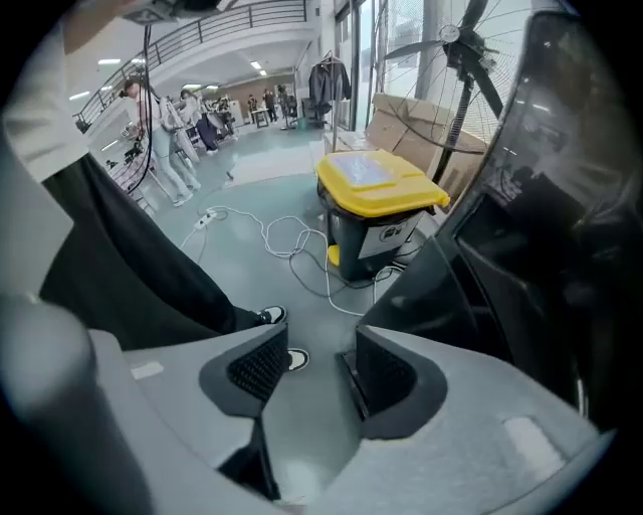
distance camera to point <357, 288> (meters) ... 0.76
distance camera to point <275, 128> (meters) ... 2.95
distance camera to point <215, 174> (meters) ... 1.68
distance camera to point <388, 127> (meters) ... 0.77
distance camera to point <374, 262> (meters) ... 0.66
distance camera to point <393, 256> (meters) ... 0.70
